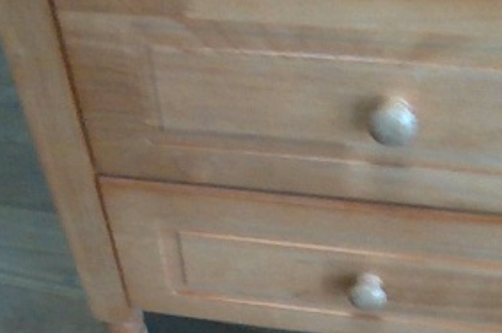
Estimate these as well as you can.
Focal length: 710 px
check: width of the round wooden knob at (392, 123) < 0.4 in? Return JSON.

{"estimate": false}

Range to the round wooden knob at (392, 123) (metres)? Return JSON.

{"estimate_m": 0.374}

